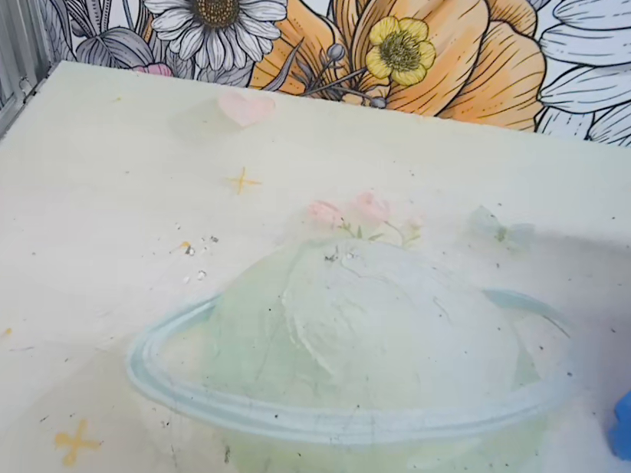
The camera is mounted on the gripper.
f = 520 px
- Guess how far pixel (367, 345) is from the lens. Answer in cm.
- The depth is 32.1 centimetres.
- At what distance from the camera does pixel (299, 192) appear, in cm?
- Estimated at 40.3 centimetres.
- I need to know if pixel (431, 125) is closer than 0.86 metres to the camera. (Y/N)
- Y
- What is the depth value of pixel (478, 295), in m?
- Looks like 0.363 metres.
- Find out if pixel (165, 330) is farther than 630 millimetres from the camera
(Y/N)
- N
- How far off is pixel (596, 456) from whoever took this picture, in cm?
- Its depth is about 30.0 centimetres.
